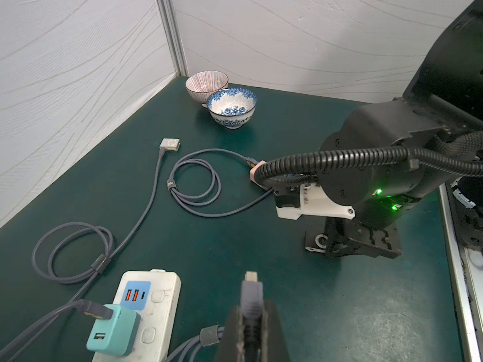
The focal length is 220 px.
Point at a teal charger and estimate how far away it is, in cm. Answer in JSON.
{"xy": [112, 336], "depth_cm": 22.8}
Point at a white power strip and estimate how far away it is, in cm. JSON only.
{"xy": [148, 292], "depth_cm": 29.5}
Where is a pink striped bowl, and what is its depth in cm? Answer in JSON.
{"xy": [205, 82], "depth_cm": 62.2}
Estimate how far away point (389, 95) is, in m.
0.593
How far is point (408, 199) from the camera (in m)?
0.209
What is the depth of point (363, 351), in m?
0.266
